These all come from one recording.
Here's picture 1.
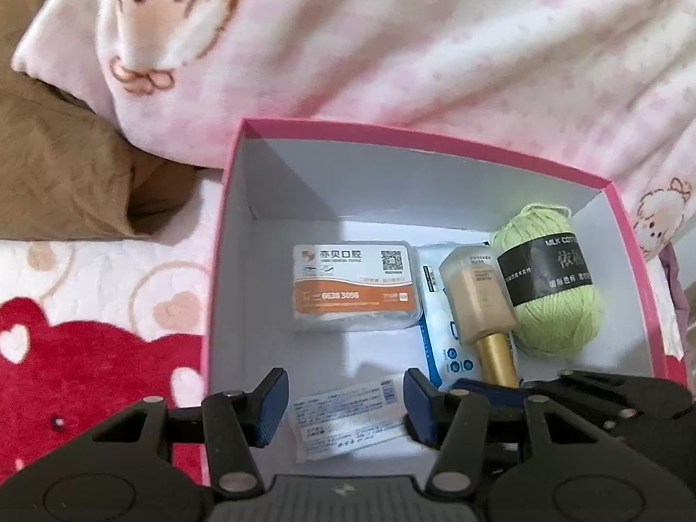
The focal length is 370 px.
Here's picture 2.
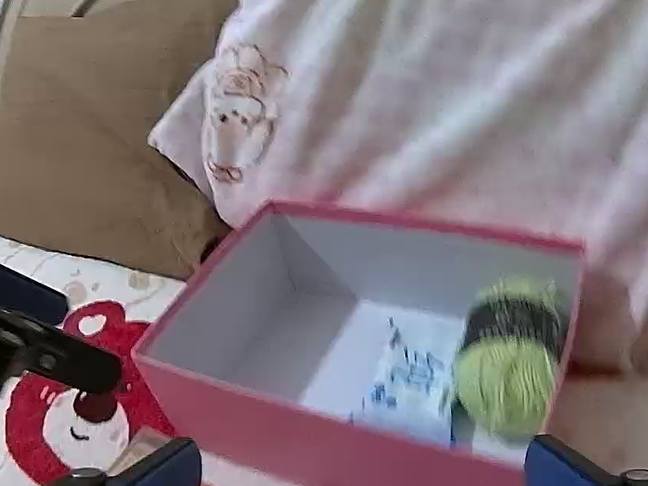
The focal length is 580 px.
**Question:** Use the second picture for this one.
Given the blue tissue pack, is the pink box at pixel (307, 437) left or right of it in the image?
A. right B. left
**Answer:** B

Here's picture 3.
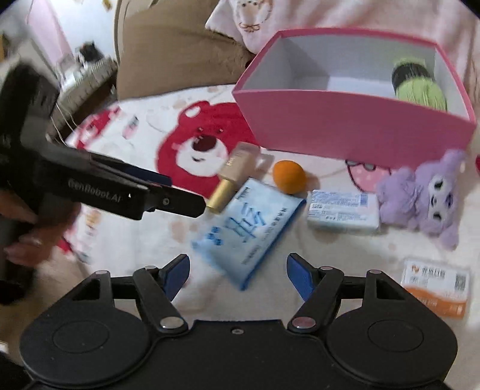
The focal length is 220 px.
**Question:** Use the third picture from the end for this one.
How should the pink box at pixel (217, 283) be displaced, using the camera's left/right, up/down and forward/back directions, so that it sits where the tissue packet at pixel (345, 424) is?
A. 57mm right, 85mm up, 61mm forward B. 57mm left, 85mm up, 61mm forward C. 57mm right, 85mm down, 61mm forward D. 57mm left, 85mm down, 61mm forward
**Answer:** C

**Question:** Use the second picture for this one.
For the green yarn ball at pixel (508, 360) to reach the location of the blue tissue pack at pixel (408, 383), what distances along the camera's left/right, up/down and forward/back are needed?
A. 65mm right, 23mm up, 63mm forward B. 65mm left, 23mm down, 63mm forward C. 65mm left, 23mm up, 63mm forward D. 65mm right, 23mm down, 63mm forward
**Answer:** B

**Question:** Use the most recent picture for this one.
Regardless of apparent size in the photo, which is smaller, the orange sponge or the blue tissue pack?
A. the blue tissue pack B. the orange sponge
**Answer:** B

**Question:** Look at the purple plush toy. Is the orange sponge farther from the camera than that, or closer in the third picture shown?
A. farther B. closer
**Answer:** A

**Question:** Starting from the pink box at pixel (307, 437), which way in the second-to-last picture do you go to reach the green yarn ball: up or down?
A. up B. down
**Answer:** A

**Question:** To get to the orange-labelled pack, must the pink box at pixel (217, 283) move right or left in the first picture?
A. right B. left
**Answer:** A

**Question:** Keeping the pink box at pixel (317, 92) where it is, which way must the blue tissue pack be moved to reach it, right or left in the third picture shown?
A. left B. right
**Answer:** B

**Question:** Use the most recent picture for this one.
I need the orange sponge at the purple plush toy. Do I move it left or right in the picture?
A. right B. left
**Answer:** A

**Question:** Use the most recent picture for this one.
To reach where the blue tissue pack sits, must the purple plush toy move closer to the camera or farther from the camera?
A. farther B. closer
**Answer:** A

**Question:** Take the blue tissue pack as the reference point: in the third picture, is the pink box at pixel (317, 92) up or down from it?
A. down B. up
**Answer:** B

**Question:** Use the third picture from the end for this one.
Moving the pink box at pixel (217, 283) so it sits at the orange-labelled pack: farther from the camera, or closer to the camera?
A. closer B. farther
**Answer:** B

